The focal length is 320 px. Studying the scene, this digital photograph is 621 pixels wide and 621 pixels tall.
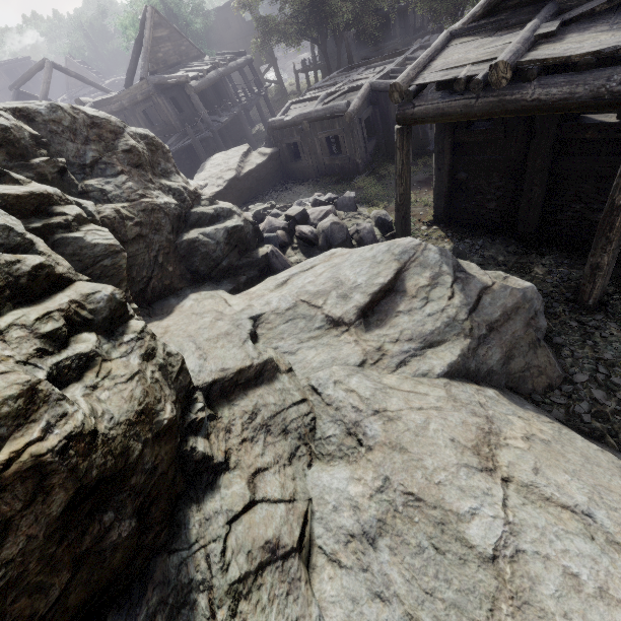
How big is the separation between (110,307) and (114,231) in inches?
126

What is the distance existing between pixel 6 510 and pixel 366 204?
12.6 metres

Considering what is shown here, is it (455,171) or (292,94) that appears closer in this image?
(455,171)

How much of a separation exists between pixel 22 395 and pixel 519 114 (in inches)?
317

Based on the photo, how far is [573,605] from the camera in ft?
9.59

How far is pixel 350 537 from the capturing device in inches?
145

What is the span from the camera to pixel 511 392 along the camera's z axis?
5958 millimetres

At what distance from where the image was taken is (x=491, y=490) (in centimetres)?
373

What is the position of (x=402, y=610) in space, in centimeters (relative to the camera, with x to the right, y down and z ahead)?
(90, 294, 321)

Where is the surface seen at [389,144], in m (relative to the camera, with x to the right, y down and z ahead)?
(3.88, -8.17, 15.84)

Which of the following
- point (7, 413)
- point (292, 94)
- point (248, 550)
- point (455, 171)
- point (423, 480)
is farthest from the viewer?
point (292, 94)

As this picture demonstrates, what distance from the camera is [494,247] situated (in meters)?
9.19

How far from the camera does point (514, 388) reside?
20.0 feet

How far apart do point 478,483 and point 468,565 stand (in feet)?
2.72

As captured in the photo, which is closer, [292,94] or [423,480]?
[423,480]

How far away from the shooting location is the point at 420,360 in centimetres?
572

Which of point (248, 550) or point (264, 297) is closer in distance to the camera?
point (248, 550)

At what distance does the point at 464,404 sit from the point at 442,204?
24.3ft

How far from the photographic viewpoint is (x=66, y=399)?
7.58ft

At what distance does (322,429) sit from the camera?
16.0 ft

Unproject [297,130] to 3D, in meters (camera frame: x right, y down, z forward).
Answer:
(-0.59, -8.50, 15.23)

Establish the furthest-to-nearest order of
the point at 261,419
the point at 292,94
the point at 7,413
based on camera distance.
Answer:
1. the point at 292,94
2. the point at 261,419
3. the point at 7,413

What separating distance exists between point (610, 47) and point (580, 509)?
6486 mm
